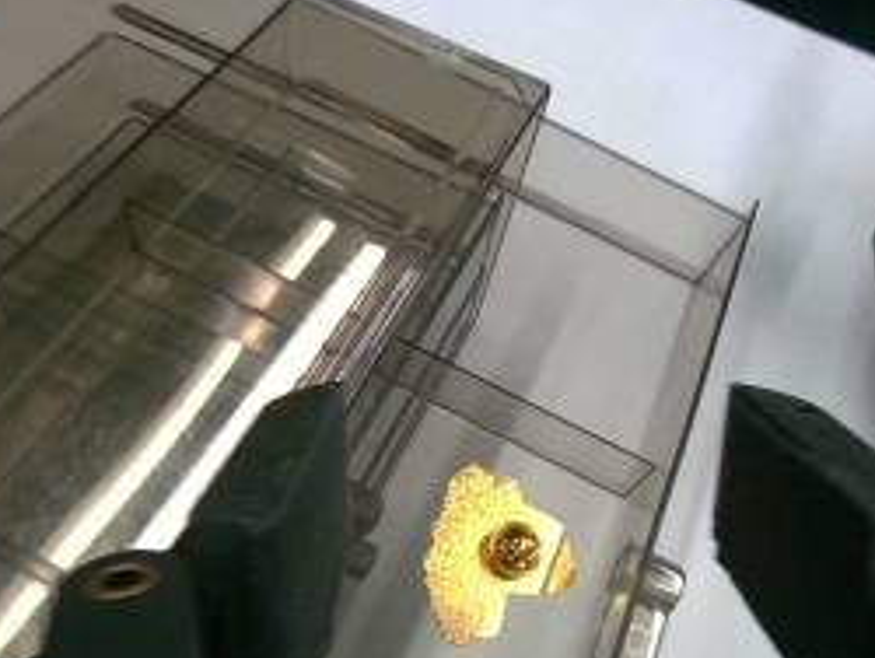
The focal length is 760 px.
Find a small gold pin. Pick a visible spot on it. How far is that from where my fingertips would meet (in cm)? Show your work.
Where the fingertips would meet: pixel (533, 442), depth: about 11.4 cm
Small gold pin: pixel (498, 558), depth: about 15.6 cm
Forward = object depth - fingertip depth = 15.6 - 11.4 = 4.2 cm
Right of the fingertips: about -0.4 cm
Down from the fingertips: about 2.6 cm
Total distance = sqrt(forward^2 + right^2 + down^2) = sqrt(4.2^2 + (-0.4)^2 + 2.6^2) = 5.0 cm
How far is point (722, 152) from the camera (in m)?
0.356
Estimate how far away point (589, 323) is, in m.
0.295
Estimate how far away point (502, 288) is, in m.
0.296
